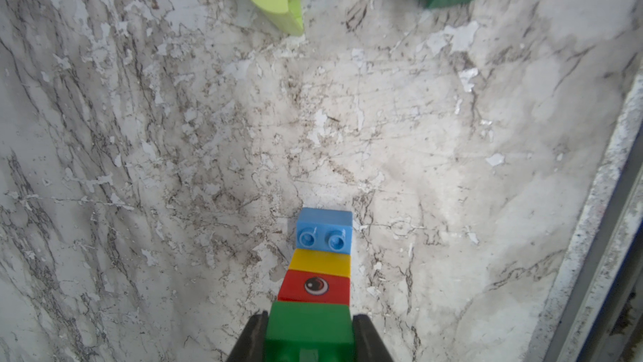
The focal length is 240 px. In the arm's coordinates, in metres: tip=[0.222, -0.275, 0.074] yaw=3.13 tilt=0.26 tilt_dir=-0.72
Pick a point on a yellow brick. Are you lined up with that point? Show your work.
Yellow brick: at (321, 262)
Spot straight below the gripper: (304, 324)
Error right in the picture ≈ 0.003 m
Error up in the picture ≈ 0.009 m
Picture right, in the arm's axes = (cos(yaw), sin(yaw)) = (cos(3.13), sin(3.13)) = (-1.000, 0.012)
Picture up, in the arm's axes = (-sin(yaw), cos(yaw)) = (-0.012, -1.000)
Move = error right · picture right + error up · picture up = 0.003 · (-1.000, 0.012) + 0.009 · (-0.012, -1.000) = (-0.003, -0.009) m
New position = tip + move = (0.222, -0.275) + (-0.003, -0.009) = (0.219, -0.284) m
Length of the move = √((-0.003)² + (-0.009)²) = 0.009 m
Lined up (within 0.02 m)? 0.009 < 0.02, so yes
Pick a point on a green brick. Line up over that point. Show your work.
Green brick: at (309, 333)
Spot straight below the gripper: (304, 324)
Error right in the picture ≈ 0.005 m
Error up in the picture ≈ 0.017 m (measured parallel to the ground, though from here the point appears below the landing spot)
Picture right, in the arm's axes = (cos(yaw), sin(yaw)) = (cos(3.13), sin(3.13)) = (-1.000, 0.012)
Picture up, in the arm's axes = (-sin(yaw), cos(yaw)) = (-0.012, -1.000)
Move = error right · picture right + error up · picture up = 0.005 · (-1.000, 0.012) + 0.017 · (-0.012, -1.000) = (-0.005, -0.017) m
New position = tip + move = (0.222, -0.275) + (-0.005, -0.017) = (0.217, -0.292) m
Length of the move = √((-0.005)² + (-0.017)²) = 0.018 m
Lined up before moving (within 0.02 m)? 0.018 < 0.02, so yes
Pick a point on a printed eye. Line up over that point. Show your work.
Printed eye: at (316, 286)
Spot straight below the gripper: (304, 324)
Error right in the picture ≈ 0.003 m
Error up in the picture ≈ 0.009 m
Picture right, in the arm's axes = (cos(yaw), sin(yaw)) = (cos(3.13), sin(3.13)) = (-1.000, 0.012)
Picture up, in the arm's axes = (-sin(yaw), cos(yaw)) = (-0.012, -1.000)
Move = error right · picture right + error up · picture up = 0.003 · (-1.000, 0.012) + 0.009 · (-0.012, -1.000) = (-0.003, -0.009) m
New position = tip + move = (0.222, -0.275) + (-0.003, -0.009) = (0.219, -0.284) m
Length of the move = √((-0.003)² + (-0.009)²) = 0.009 m
Lined up before moving (within 0.02 m)? 0.009 < 0.02, so yes
